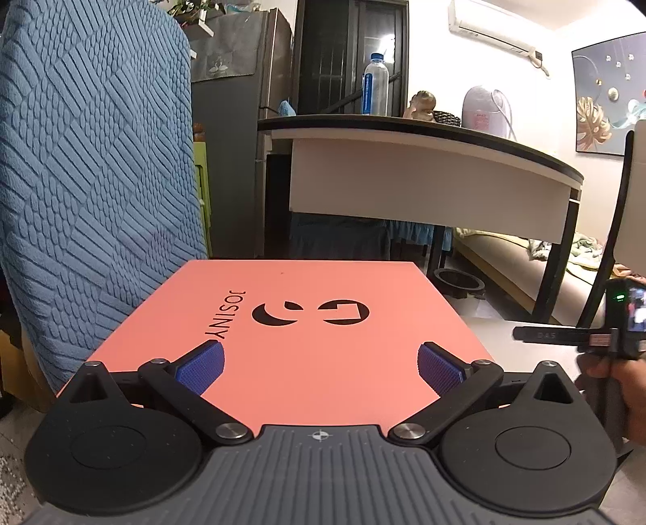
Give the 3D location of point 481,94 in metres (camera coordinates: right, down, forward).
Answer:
(0.372, -0.409, 0.538)

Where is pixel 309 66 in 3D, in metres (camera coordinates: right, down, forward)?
(-0.089, -1.657, 2.041)

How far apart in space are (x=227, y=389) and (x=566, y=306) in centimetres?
126.5

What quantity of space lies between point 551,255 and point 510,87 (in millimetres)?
2165

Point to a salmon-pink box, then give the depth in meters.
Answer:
(291, 323), 0.268 meters

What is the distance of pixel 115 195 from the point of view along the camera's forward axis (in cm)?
25.9

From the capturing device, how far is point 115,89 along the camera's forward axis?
22.5 centimetres

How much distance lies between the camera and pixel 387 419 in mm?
160

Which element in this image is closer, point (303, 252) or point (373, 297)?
point (373, 297)

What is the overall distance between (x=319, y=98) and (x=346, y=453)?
8.355 ft

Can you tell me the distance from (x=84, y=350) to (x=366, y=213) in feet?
1.734

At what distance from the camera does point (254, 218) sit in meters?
1.785

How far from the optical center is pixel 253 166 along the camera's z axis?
1678 millimetres

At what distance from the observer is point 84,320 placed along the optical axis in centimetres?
20.5

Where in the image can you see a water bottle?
(376, 87)

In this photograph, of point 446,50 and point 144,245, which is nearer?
point 144,245

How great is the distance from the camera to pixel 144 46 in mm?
256

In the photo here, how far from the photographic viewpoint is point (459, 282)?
116.3 cm

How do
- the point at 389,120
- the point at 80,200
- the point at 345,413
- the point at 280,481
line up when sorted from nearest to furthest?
the point at 280,481, the point at 345,413, the point at 80,200, the point at 389,120
